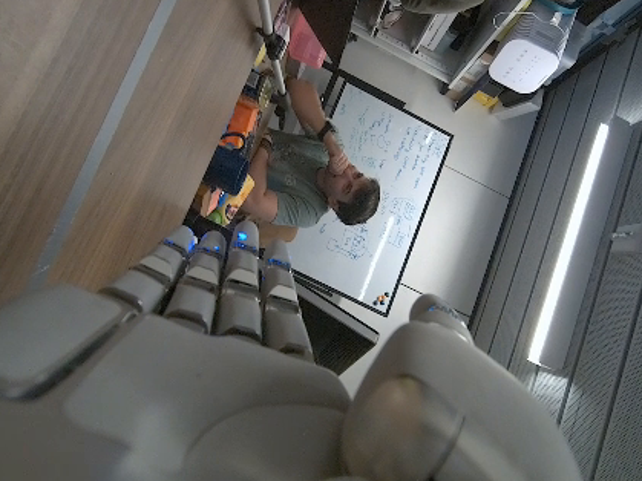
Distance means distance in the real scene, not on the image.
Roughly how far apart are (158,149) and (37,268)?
0.160m

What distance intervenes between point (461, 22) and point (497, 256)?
1.537 meters

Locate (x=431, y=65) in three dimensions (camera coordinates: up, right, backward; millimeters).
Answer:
(1165, 793, -2538)

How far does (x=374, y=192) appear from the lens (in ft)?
4.608

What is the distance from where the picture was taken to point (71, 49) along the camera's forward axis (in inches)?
8.19

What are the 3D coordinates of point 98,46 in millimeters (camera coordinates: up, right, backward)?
(119, -149, -228)

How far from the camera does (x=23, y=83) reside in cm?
18.5

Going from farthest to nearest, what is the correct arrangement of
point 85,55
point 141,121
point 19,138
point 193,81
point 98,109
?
point 193,81
point 141,121
point 98,109
point 85,55
point 19,138

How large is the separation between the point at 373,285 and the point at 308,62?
135.2 centimetres

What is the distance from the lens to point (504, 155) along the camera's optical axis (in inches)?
107.21

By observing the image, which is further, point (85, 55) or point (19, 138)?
point (85, 55)

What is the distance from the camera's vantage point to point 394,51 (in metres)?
2.500

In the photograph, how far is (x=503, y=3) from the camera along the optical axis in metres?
2.002

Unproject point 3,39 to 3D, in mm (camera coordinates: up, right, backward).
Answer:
(91, -156, -167)

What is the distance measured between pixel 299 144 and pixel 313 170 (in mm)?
122

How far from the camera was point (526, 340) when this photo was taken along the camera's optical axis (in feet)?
6.439

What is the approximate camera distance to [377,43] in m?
2.483

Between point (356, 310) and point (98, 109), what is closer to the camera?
point (98, 109)

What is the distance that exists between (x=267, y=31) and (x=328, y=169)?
0.969 meters

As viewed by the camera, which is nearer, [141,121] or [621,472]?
[141,121]

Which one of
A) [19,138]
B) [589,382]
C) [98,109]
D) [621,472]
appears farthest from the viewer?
[589,382]

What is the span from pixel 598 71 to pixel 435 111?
1.019 metres

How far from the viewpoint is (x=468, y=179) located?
2.665 metres
